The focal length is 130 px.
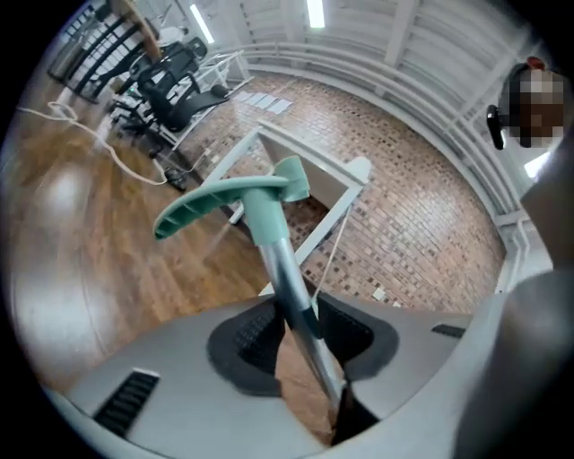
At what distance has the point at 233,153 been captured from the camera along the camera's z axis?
741 millimetres

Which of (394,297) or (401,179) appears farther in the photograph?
(401,179)

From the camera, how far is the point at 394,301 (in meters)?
0.967

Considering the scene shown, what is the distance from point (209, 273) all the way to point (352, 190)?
712 millimetres

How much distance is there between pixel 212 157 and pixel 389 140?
2.120 m

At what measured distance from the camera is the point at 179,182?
790 mm

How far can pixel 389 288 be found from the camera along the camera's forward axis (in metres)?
0.997

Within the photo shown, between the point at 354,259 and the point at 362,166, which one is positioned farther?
the point at 354,259

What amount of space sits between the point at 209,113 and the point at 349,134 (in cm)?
217.7

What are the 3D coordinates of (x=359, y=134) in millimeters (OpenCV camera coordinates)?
(732, -1023, 1233)

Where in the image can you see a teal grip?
(228, 199)

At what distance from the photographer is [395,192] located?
3.637 feet

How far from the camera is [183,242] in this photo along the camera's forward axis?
0.462m

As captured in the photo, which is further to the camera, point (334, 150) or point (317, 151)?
point (334, 150)

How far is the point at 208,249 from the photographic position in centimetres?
57.4

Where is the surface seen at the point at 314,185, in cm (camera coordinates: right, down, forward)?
(15.0, -28.9, 91.6)

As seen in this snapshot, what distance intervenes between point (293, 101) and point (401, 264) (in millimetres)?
2251

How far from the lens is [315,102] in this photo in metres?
1.356
